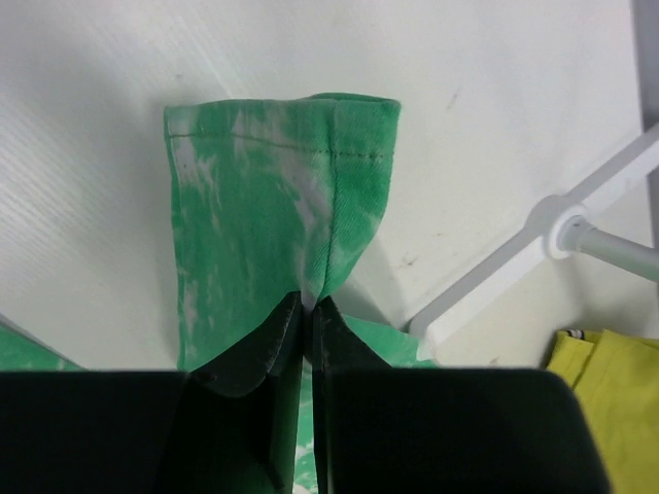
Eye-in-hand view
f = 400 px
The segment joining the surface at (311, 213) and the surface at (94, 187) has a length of 15.3 cm.
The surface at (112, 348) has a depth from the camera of 26.1 cm.
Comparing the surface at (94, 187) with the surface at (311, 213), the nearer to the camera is the surface at (311, 213).
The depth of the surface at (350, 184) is 12.5 cm.
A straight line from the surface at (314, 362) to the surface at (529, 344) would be 45.4 cm long.
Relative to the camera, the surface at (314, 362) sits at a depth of 8.2 cm.
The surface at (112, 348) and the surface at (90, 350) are 1.3 cm apart.
